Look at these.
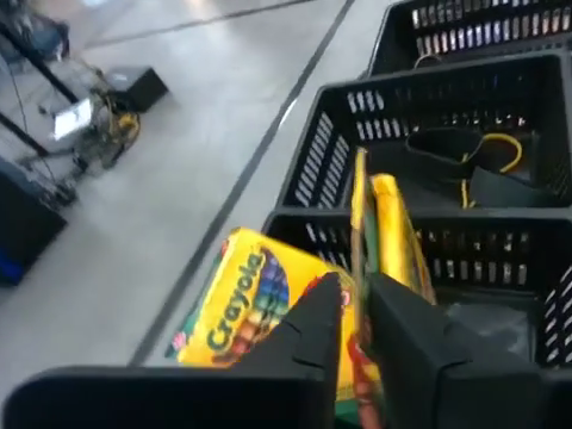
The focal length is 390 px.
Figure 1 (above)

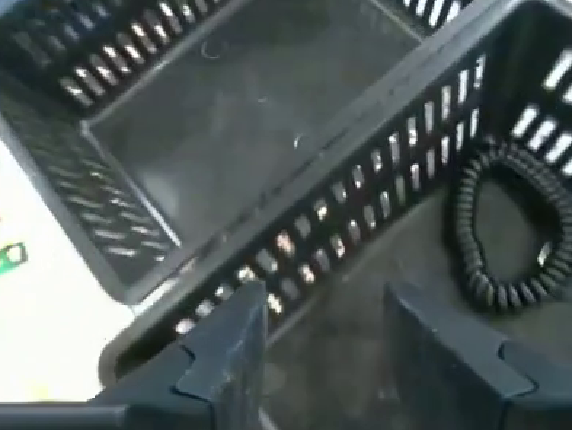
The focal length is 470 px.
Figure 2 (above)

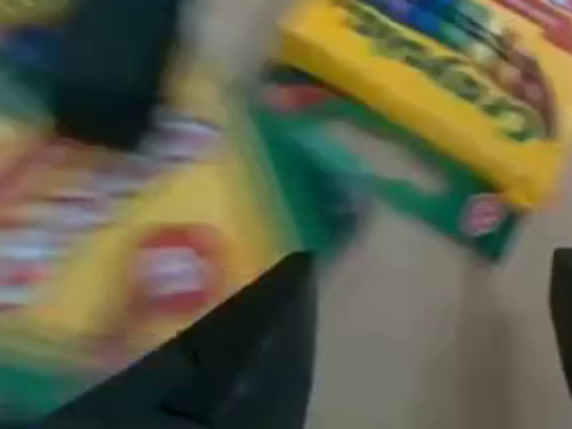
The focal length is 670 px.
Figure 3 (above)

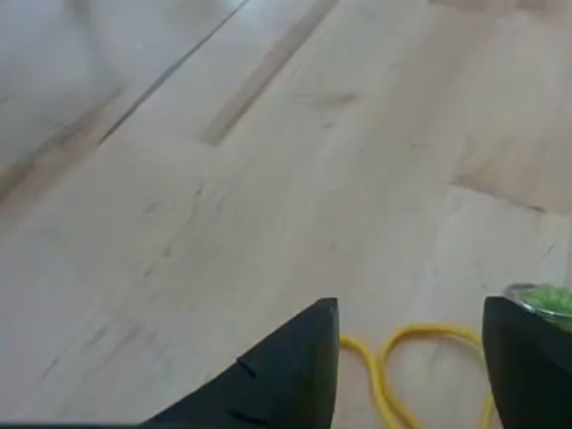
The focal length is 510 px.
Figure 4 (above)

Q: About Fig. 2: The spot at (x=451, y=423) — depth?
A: 0.07 meters
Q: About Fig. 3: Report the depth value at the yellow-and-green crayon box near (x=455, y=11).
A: 0.16 meters
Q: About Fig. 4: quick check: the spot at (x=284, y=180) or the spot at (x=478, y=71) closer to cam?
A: The spot at (x=284, y=180)
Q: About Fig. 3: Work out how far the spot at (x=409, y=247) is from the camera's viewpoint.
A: 0.14 meters
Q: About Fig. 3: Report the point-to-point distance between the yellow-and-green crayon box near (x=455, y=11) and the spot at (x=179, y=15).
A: 0.07 meters
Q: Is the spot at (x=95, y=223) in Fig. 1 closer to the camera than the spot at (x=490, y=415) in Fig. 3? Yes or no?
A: No
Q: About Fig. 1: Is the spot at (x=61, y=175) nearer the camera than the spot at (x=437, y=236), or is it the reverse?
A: The spot at (x=437, y=236)
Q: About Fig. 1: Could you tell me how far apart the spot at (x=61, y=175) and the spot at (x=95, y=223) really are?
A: 0.80 meters
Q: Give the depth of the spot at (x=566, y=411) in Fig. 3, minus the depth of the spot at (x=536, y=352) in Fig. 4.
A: 0.06 meters
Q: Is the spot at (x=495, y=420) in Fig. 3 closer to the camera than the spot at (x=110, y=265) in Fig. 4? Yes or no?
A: Yes
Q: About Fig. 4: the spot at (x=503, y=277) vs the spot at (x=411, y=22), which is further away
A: The spot at (x=411, y=22)
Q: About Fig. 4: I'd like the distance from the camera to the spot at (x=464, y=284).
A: 0.15 meters
